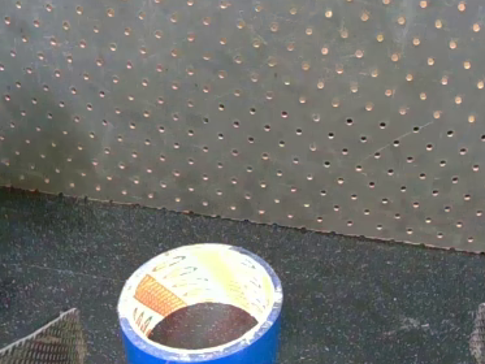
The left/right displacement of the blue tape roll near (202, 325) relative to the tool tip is 5.3 cm left.
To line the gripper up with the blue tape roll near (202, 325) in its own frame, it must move 14.2 cm down.
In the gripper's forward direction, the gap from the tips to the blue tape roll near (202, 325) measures 12.7 cm.
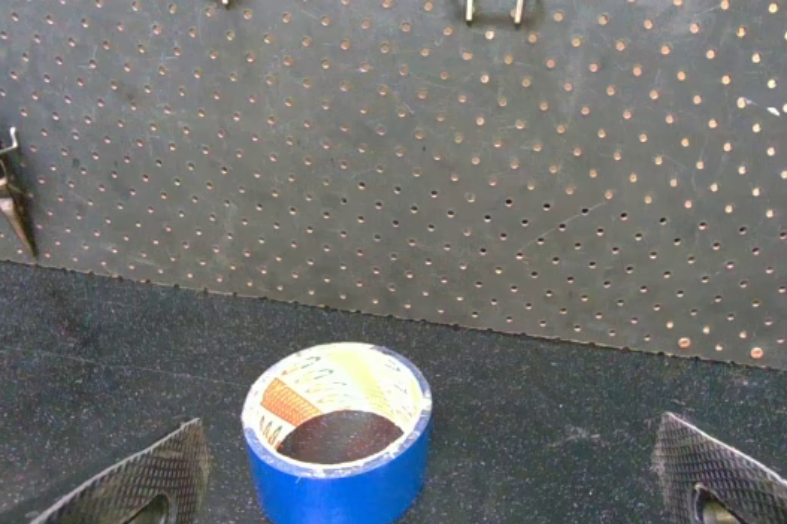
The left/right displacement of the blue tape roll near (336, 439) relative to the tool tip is 5.7 cm left.
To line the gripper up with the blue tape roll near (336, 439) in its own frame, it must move 14.1 cm down.
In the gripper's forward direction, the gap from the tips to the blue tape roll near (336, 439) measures 12.5 cm.
